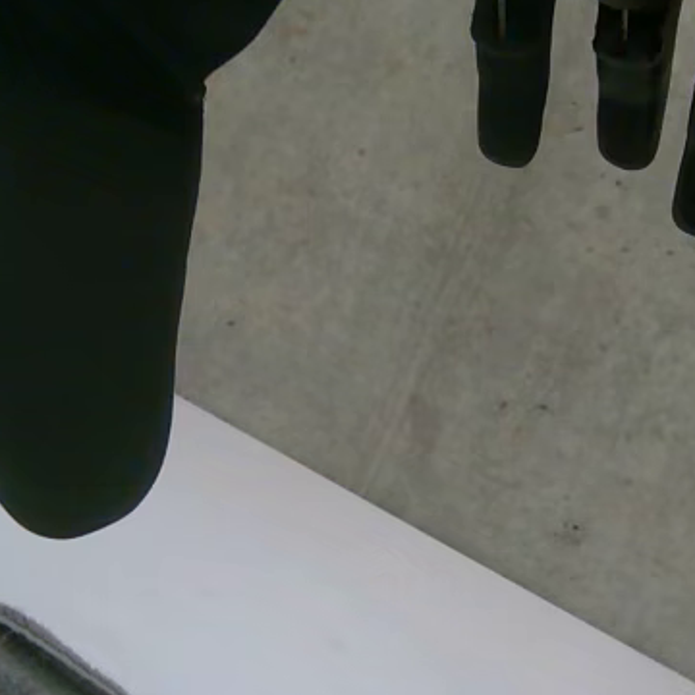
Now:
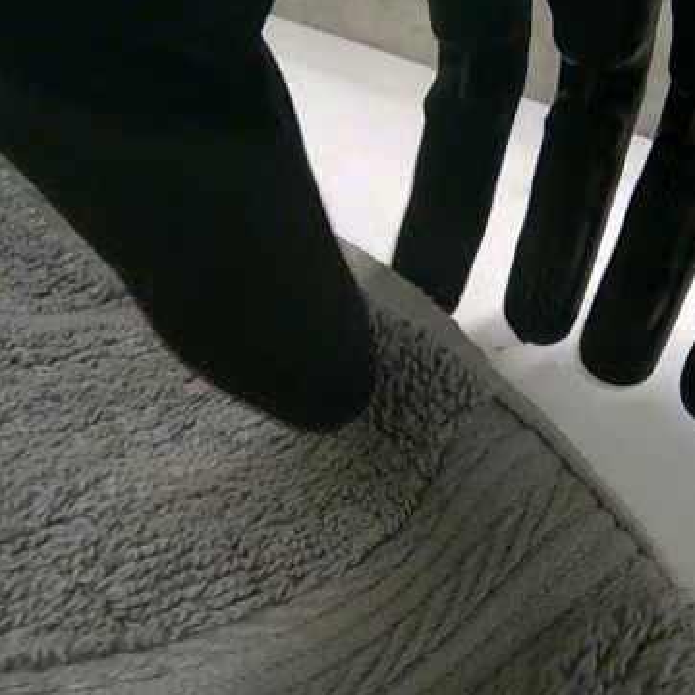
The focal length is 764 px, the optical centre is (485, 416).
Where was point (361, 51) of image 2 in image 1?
[221, 431]
